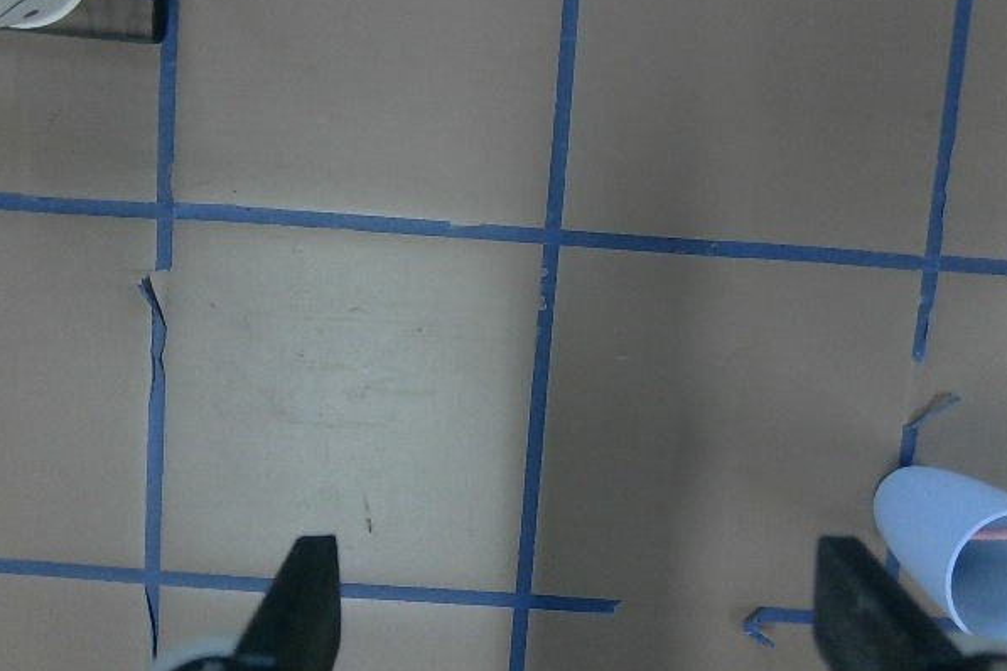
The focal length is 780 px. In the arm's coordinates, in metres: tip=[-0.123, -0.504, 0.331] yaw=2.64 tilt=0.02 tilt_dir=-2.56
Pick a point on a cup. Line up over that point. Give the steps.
Cup: at (931, 511)
Going straight down, the gripper lands at: (525, 320)
Offset right in the picture ≈ 0.230 m
Offset up in the picture ≈ -0.104 m
Picture right, in the arm's axes = (cos(yaw), sin(yaw)) = (cos(2.64), sin(2.64)) = (-0.877, 0.481)
Picture up, in the arm's axes = (-sin(yaw), cos(yaw)) = (-0.481, -0.877)
Move = offset right × picture right + offset up × picture up = 0.230 × (-0.877, 0.481) + (-0.104) × (-0.481, -0.877) = (-0.152, 0.202) m
Goal = tip + move = (-0.123, -0.504) + (-0.152, 0.202) = (-0.275, -0.302) m
Distance to move = √((-0.152)² + 0.202²) = 0.253 m
Lined up to begin with (within 0.02 m)? 0.253 ≥ 0.02, so no
